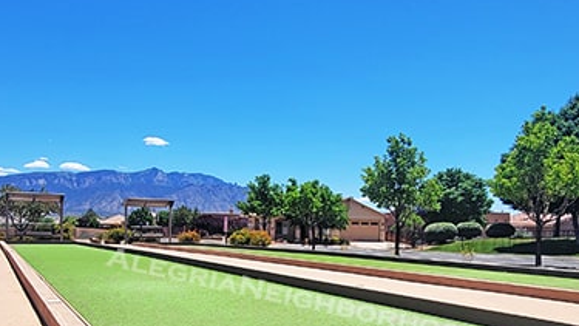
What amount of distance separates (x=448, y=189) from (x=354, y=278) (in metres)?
45.0

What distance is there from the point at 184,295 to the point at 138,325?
8.63 feet

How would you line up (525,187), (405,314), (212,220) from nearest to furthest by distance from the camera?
1. (405,314)
2. (525,187)
3. (212,220)

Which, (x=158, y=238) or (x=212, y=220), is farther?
(x=212, y=220)

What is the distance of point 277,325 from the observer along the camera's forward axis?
5923 mm

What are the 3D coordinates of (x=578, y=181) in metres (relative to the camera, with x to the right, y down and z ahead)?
(10.54, 0.81, 19.65)

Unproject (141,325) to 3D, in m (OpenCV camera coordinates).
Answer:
(-1.71, 1.88, 5.72)

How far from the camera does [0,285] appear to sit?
10.5 metres

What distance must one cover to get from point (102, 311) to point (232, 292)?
2798 millimetres

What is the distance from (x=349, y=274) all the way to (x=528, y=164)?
1019cm

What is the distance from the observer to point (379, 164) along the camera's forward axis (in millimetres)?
28285

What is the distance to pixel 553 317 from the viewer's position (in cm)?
673

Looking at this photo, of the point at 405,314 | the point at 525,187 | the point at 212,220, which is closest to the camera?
the point at 405,314

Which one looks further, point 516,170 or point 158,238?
point 158,238

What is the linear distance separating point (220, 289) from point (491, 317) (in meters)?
4.98

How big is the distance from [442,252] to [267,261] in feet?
61.1

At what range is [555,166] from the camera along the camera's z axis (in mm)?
19681

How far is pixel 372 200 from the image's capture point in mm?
28814

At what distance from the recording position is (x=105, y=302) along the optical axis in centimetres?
747

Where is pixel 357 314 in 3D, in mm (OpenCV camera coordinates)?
(911, 2082, 6909)

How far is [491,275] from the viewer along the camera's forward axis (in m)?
12.9

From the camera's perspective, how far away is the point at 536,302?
8.53m

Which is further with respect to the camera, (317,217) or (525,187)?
(317,217)
